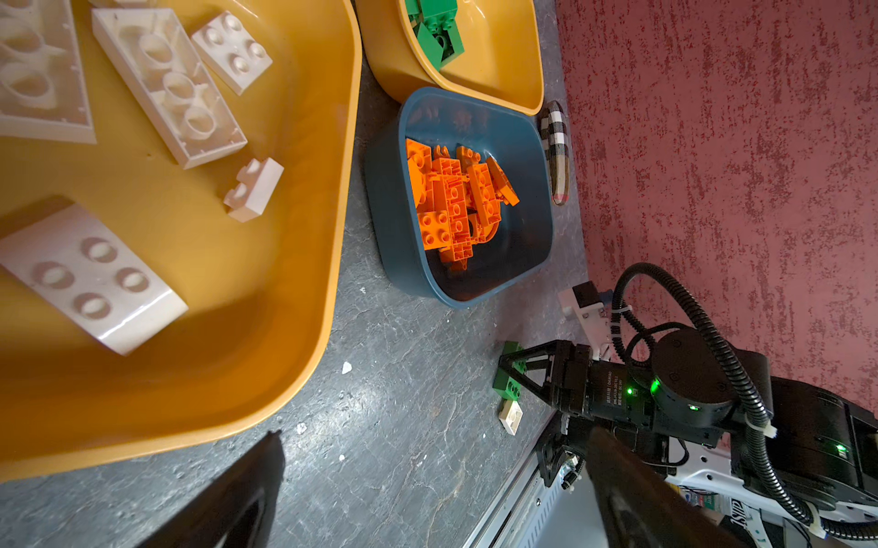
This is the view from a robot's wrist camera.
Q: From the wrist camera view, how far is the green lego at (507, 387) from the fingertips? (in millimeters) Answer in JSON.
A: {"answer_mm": 318}
